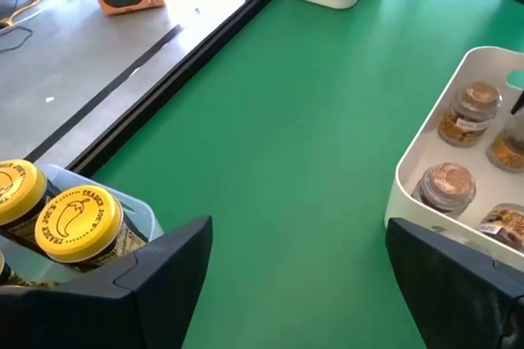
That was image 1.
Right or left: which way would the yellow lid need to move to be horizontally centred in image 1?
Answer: right
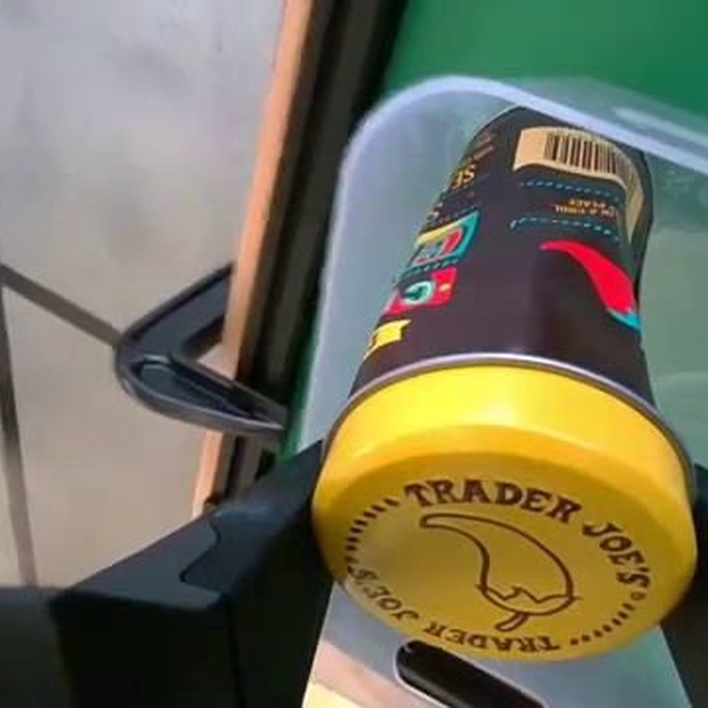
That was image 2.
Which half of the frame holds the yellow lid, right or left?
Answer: right
